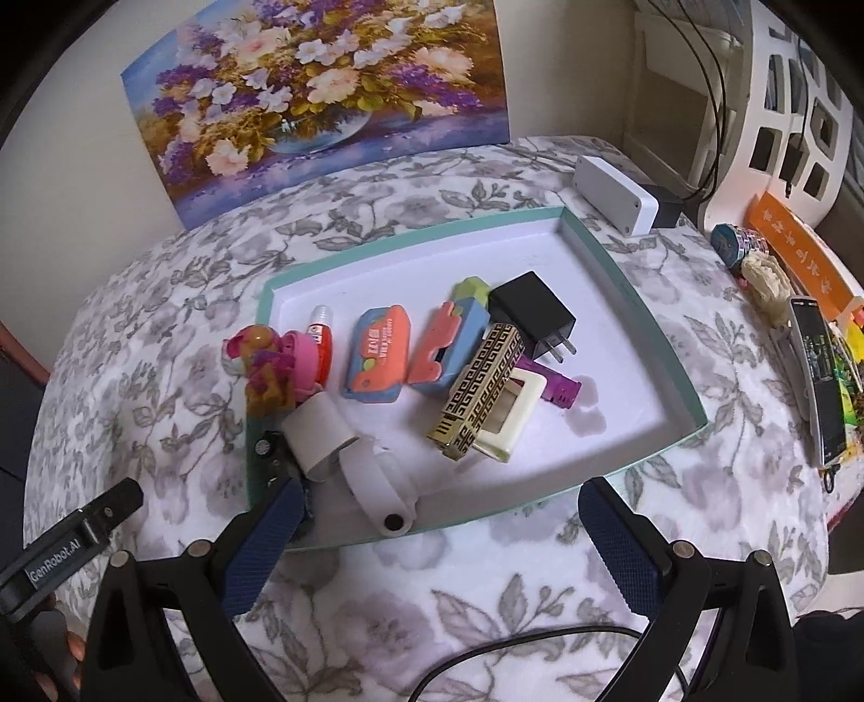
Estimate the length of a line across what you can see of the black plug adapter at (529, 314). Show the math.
Real size ≈ 5.7 cm
Edge pixels: (502, 284), (558, 345)
Apparent size = √((558 − 502)² + (345 − 284)²) = 83 px
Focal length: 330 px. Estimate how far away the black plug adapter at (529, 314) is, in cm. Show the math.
Distance = focal length × real size ÷ apparent size = 330 × 5.7 ÷ 83 = 22.7 cm
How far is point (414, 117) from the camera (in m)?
0.369
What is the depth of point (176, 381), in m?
0.271
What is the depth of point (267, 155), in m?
0.381
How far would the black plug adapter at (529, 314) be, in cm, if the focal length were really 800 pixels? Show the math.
Distance = focal length × real size ÷ apparent size = 800 × 5.7 ÷ 83 = 54.9 cm
